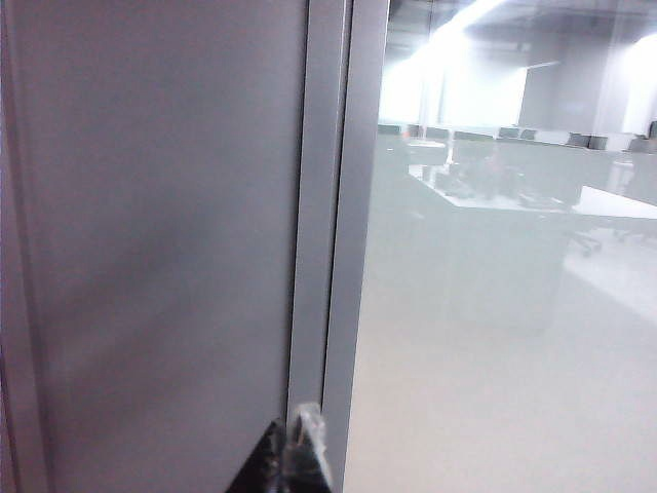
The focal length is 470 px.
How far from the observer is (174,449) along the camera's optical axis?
1.344 ft

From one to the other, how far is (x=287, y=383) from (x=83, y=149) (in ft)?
0.796

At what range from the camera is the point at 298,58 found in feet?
1.098

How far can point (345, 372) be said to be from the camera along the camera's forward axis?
394 millimetres

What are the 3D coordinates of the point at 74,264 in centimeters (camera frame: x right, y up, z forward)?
(-20.0, -1.5, 36.2)

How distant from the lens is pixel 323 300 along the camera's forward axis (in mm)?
380

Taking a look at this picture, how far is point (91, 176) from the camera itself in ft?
1.138

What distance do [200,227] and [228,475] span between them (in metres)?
0.228

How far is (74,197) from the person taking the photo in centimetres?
34.9

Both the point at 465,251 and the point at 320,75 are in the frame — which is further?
the point at 465,251

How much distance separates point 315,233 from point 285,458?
28.9 cm

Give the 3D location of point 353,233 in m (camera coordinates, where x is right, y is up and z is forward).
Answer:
(0.015, 0.009, 0.367)

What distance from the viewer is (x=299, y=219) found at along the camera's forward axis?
362 mm

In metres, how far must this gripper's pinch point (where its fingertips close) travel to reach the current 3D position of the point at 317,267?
0.278

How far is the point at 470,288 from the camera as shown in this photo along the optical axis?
56.9 cm

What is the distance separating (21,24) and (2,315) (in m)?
0.214

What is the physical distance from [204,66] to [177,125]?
0.154 ft

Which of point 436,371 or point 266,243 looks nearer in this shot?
point 266,243

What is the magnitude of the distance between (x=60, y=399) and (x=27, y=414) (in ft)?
0.100

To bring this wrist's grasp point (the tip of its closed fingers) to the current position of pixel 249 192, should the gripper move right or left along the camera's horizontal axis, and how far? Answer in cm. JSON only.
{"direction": "left", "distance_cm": 5.6}

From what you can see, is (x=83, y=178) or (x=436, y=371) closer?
(x=83, y=178)

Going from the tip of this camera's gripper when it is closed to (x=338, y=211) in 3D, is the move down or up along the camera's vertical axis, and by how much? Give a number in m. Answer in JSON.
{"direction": "up", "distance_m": 0.064}

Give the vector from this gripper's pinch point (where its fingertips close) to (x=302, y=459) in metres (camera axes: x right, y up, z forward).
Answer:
(0.003, 0.000, -0.015)

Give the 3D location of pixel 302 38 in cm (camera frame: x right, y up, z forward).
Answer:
(-2.3, 14.6, 33.2)

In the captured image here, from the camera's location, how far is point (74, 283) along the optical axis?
365 mm
